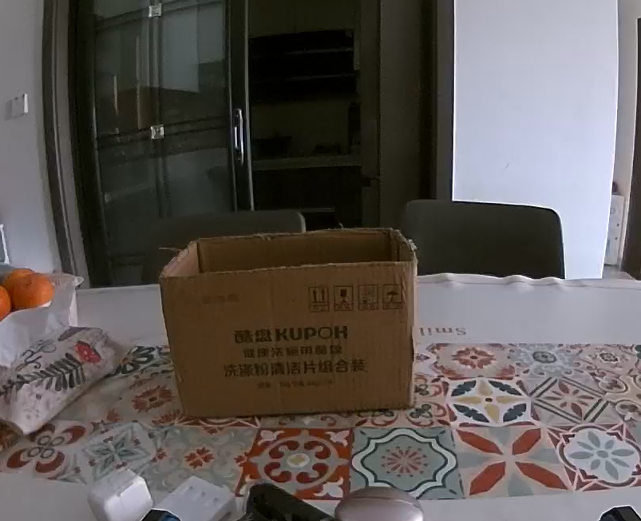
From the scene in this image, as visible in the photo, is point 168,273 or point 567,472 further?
point 168,273

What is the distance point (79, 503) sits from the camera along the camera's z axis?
350 millimetres

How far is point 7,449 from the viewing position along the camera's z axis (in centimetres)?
43.0

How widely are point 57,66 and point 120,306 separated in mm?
1445

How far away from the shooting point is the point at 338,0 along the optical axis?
68.71 inches

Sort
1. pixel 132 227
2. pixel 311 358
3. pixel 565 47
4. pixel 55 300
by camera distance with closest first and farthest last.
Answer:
pixel 311 358
pixel 55 300
pixel 565 47
pixel 132 227

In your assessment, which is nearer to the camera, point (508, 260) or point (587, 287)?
point (587, 287)

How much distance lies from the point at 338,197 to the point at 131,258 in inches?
35.17

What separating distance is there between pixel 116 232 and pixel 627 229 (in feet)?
11.697

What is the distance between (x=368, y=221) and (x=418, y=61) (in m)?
0.662

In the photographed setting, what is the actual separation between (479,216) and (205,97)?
3.928 ft

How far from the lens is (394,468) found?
0.374 meters

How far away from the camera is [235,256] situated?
556 millimetres

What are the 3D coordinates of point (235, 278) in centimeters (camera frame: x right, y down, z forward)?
(-7.2, 1.4, 41.6)

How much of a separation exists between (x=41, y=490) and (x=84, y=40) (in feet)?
6.396

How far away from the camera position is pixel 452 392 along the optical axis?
485 millimetres

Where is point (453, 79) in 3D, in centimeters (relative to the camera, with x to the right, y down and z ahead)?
(41.8, -62.7, 154.7)

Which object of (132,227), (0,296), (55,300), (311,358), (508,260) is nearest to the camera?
(311,358)

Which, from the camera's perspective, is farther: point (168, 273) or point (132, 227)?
point (132, 227)

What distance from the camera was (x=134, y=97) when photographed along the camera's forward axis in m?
1.807

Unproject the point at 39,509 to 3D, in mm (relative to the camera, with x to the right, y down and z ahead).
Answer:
(-257, 197, 341)

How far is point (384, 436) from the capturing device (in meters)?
0.419

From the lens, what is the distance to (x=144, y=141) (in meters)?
1.851
